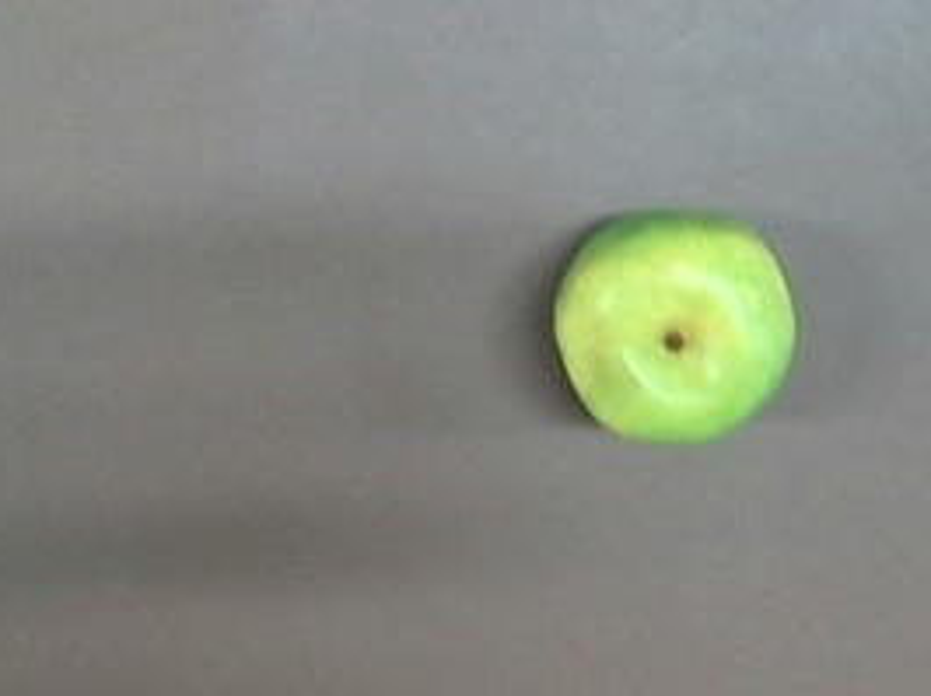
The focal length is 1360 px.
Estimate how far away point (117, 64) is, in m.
0.473
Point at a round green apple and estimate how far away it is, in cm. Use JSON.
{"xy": [673, 309], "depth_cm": 43.3}
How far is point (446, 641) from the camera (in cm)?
53.8
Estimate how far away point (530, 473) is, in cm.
51.7
